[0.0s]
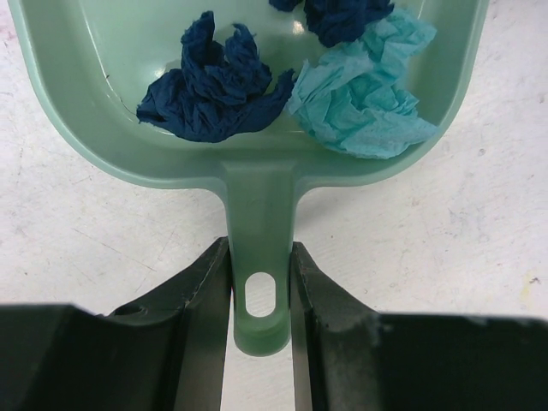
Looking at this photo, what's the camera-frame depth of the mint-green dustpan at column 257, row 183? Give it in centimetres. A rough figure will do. 12
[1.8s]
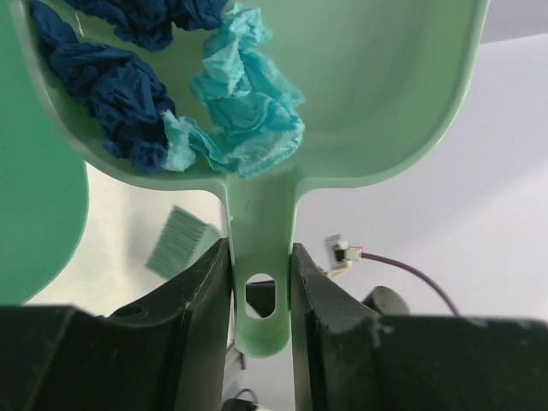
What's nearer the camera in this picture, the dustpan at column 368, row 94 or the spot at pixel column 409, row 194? dustpan at column 368, row 94
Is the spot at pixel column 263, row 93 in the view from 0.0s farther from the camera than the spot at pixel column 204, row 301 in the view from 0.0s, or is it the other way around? spot at pixel column 263, row 93 in the view from 0.0s
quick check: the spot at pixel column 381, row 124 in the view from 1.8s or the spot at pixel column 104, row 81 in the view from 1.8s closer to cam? spot at pixel column 104, row 81 in the view from 1.8s
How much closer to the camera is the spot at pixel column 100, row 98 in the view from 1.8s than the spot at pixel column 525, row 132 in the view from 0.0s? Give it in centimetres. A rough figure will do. 8
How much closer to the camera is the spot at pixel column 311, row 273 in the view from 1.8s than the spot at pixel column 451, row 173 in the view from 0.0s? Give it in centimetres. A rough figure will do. 8
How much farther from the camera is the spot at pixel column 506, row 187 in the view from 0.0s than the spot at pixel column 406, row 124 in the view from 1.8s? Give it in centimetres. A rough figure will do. 7
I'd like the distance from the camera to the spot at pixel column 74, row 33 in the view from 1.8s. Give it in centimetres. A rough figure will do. 10
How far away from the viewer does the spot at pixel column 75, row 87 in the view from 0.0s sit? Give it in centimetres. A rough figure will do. 12
